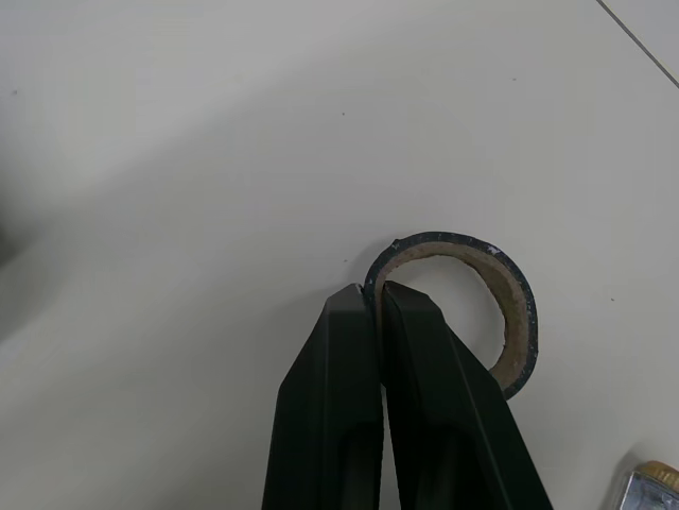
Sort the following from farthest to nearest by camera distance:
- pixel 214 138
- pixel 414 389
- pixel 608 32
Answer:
pixel 608 32
pixel 214 138
pixel 414 389

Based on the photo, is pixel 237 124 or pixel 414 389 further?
pixel 237 124

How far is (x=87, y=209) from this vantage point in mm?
106

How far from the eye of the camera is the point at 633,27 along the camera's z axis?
162mm

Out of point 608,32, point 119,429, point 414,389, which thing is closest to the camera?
point 414,389

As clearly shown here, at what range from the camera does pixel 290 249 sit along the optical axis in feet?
0.367

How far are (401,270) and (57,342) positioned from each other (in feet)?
0.286

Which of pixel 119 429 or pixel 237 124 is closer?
pixel 119 429

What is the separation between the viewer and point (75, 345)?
0.098 meters

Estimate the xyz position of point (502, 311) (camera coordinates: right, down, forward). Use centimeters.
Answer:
(4.1, 1.4, 10.5)

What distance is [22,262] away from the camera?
0.325 feet

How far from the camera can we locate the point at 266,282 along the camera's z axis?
0.109m

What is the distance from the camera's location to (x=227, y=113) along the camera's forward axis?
0.393ft

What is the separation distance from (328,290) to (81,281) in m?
0.062

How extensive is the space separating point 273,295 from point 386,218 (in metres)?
0.038

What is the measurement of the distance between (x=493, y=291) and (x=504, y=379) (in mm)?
23

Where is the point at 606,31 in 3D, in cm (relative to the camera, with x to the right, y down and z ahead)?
(10.4, -8.8, 15.9)

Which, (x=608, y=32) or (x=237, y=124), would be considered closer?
(x=237, y=124)

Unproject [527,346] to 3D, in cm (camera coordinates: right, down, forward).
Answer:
(4.2, 2.0, 9.3)

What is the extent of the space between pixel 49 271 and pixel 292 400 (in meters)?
0.075

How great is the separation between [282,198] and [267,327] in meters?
0.036

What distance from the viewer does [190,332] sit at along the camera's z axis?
0.338 feet

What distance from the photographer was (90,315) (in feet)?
0.329
